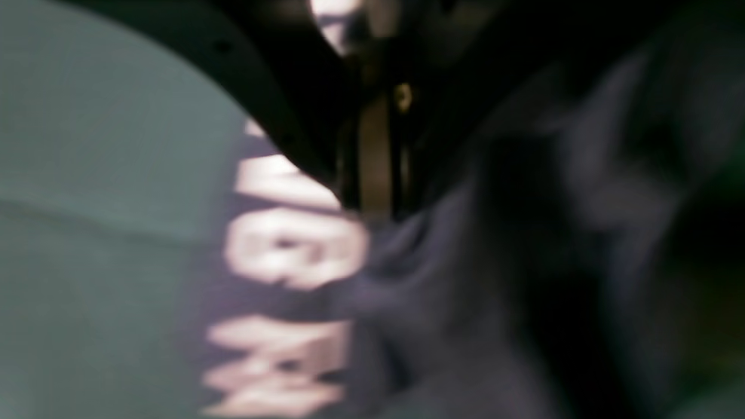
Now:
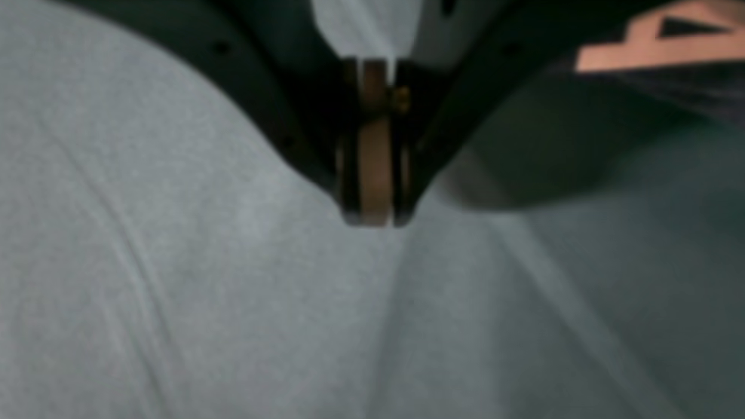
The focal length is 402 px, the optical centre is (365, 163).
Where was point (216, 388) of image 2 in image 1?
out of view
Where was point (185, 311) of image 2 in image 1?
out of view
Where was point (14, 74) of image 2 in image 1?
out of view
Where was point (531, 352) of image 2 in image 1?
out of view
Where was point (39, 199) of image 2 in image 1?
out of view
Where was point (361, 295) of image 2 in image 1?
out of view
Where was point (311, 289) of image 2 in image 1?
out of view
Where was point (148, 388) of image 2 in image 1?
out of view
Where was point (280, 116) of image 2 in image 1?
on the gripper
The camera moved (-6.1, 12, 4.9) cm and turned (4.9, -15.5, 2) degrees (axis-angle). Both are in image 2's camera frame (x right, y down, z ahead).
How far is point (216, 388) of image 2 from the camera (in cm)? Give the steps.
In image 1: out of view, so can't triangulate
Depth by eye ~ 15.1 cm
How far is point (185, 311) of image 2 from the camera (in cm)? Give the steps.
In image 1: out of view, so can't triangulate
Depth by eye ~ 15.2 cm
